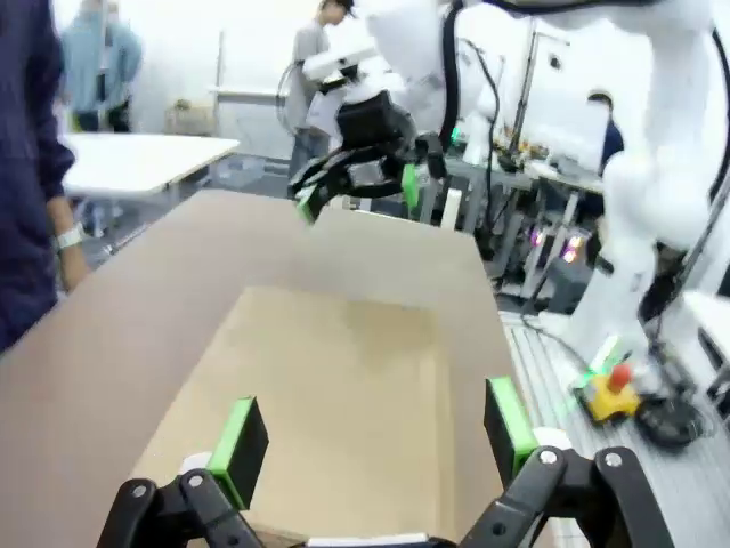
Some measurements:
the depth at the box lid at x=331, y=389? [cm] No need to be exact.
It's about 30 cm away.

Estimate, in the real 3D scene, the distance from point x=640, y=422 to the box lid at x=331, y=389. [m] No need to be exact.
Roughly 0.62 m.

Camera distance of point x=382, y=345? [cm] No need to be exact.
Around 35 cm.

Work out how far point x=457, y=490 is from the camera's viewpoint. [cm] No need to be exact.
That's 33 cm.

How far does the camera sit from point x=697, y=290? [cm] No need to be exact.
246 cm, roughly.

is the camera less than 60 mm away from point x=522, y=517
no

